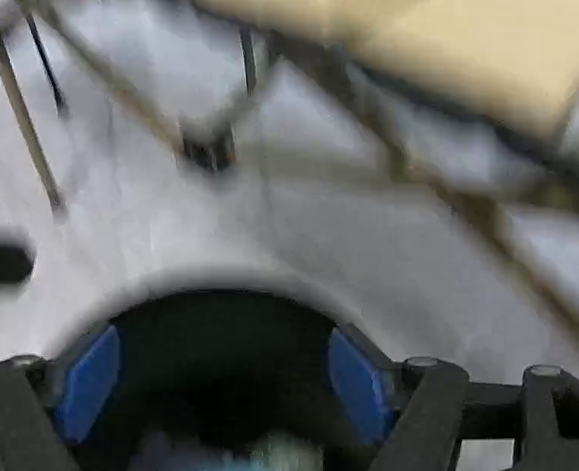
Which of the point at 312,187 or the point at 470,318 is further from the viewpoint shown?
the point at 312,187

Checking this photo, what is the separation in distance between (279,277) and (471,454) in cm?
31.8

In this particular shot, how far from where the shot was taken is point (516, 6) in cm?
12.7

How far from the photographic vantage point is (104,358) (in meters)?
0.116

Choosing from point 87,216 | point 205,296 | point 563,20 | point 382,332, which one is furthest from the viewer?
point 87,216

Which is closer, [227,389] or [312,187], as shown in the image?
[227,389]

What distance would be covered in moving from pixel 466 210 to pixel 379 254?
1.618 feet

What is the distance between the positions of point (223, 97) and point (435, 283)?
519mm

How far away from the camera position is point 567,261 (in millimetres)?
684

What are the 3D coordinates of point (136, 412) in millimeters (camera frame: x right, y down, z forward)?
(-118, 142, 423)

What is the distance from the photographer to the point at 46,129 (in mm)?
961

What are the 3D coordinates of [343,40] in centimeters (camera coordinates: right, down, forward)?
(1.2, -4.2, 11.8)

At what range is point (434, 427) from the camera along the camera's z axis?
0.255ft

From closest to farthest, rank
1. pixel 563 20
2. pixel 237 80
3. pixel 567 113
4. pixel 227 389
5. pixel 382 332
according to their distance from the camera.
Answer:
pixel 567 113 → pixel 563 20 → pixel 227 389 → pixel 382 332 → pixel 237 80

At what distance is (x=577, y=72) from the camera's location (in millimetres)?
106

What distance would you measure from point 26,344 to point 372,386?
0.654 meters

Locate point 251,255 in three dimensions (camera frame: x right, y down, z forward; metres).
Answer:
(-0.049, 0.026, 0.732)

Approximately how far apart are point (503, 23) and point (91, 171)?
32.90 inches

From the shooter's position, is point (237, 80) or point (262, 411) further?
point (237, 80)

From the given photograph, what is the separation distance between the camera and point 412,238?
733 mm

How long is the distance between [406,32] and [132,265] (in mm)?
659

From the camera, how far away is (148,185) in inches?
32.96

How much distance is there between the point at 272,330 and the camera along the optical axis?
0.375 m
